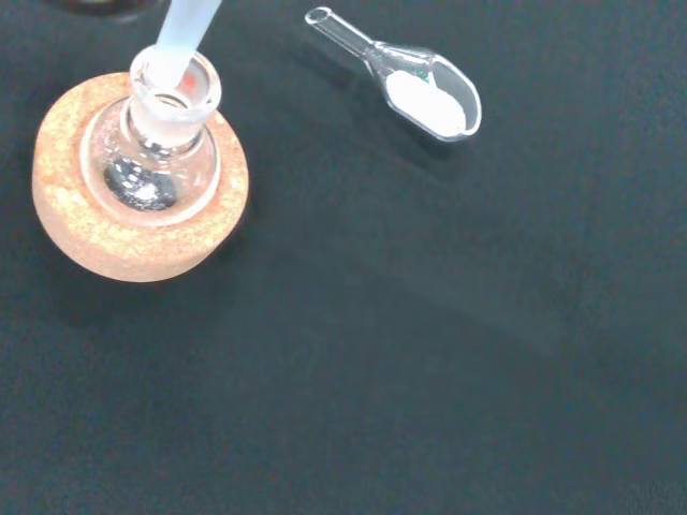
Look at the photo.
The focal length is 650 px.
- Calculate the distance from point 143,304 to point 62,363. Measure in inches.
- About 1.4 inches, straight-line.
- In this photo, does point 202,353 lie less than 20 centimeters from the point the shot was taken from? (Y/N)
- N.
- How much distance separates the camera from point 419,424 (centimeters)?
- Maybe 30.9 centimeters.
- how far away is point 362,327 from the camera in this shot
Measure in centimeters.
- The camera is 30.8 centimeters from point 362,327.
